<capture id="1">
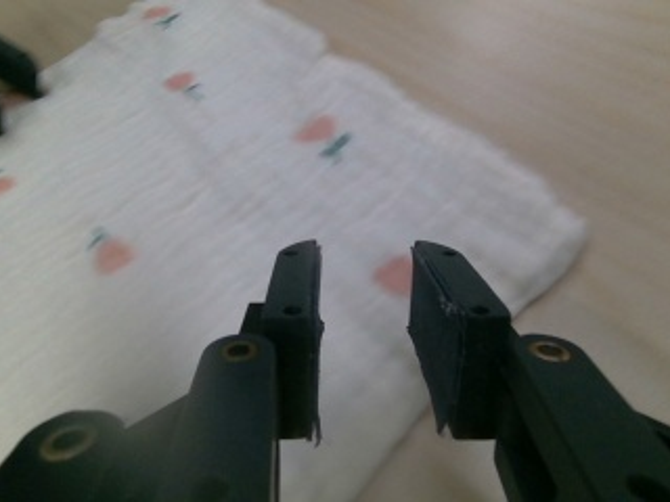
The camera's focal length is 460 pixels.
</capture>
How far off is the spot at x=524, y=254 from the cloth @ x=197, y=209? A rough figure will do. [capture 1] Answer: That's roughly 121 millimeters.
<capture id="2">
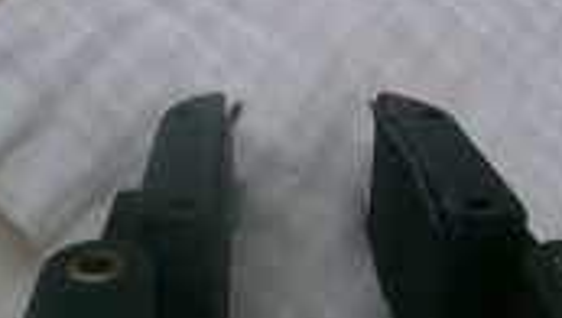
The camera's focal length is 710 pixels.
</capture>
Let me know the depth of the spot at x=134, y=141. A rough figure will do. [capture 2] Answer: 99 millimeters or so.
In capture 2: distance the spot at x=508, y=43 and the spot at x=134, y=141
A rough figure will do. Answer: That's roughly 74 millimeters.
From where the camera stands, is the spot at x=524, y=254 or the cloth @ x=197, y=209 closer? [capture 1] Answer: That would be the spot at x=524, y=254.
